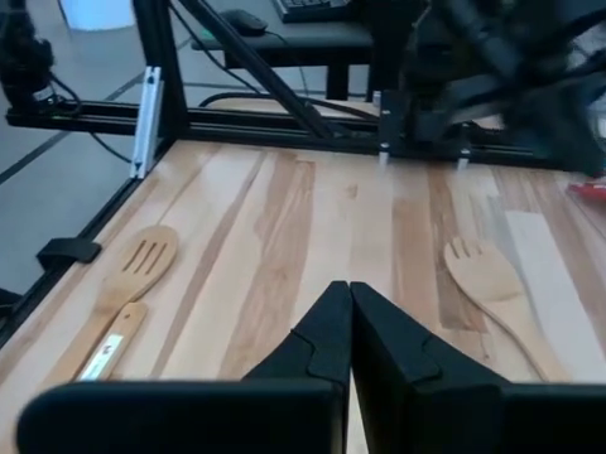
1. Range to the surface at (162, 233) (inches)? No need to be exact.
18 inches
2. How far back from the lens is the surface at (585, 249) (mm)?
431 millimetres
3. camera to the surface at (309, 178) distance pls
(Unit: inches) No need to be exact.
21 inches
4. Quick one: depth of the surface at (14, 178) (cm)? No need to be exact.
206 centimetres
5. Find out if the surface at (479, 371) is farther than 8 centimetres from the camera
No
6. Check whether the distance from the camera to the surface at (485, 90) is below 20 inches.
Yes
